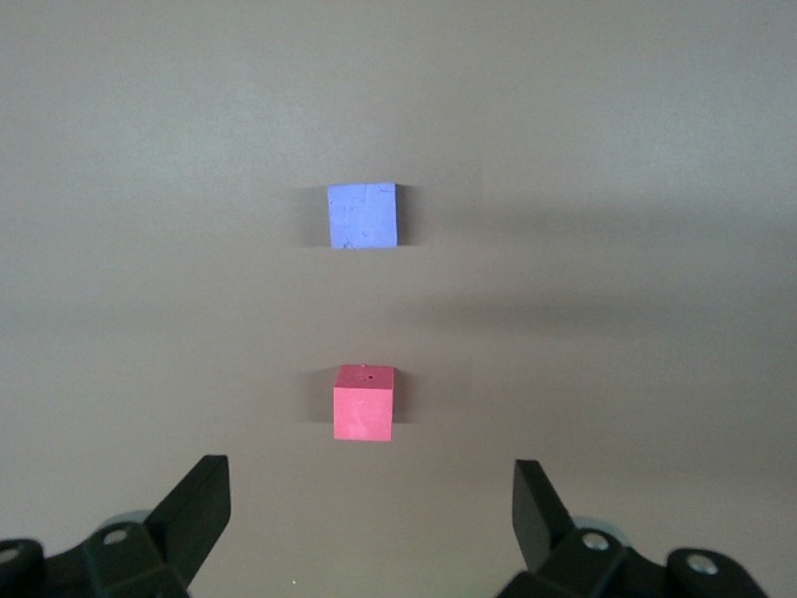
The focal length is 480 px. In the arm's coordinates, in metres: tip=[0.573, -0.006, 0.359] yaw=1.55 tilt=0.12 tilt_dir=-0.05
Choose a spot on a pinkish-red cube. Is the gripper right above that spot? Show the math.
Pinkish-red cube: at (364, 386)
Spot straight below the gripper: (394, 290)
Offset right in the picture ~ -0.032 m
Offset up in the picture ~ -0.092 m
Picture right, in the arm's axes = (cos(yaw), sin(yaw)) = (cos(1.55), sin(1.55)) = (0.021, 1.000)
Picture up, in the arm's axes = (-sin(yaw), cos(yaw)) = (-1.000, 0.021)
Move = offset right * picture right + offset up * picture up = -0.032 * (0.021, 1.000) + (-0.092) * (-1.000, 0.021) = (0.091, -0.034) m
New position = tip + move = (0.573, -0.006) + (0.091, -0.034) = (0.664, -0.040) m
Length of the move = sqrt(0.091**2 + (-0.034)**2) = 0.097 m
Lined up (within 0.02 m)? 0.097 >= 0.02, so no
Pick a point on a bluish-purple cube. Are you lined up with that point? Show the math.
Bluish-purple cube: at (364, 206)
Spot straight below the gripper: (394, 290)
Offset right in the picture ~ -0.024 m
Offset up in the picture ~ 0.091 m
Picture right, in the arm's axes = (cos(yaw), sin(yaw)) = (cos(1.55), sin(1.55)) = (0.021, 1.000)
Picture up, in the arm's axes = (-sin(yaw), cos(yaw)) = (-1.000, 0.021)
Move = offset right * picture right + offset up * picture up = -0.024 * (0.021, 1.000) + 0.091 * (-1.000, 0.021) = (-0.092, -0.022) m
New position = tip + move = (0.573, -0.006) + (-0.092, -0.022) = (0.481, -0.028) m
Length of the move = sqrt((-0.092)**2 + (-0.022)**2) = 0.095 m
Lined up (within 0.02 m)? 0.095 >= 0.02, so no
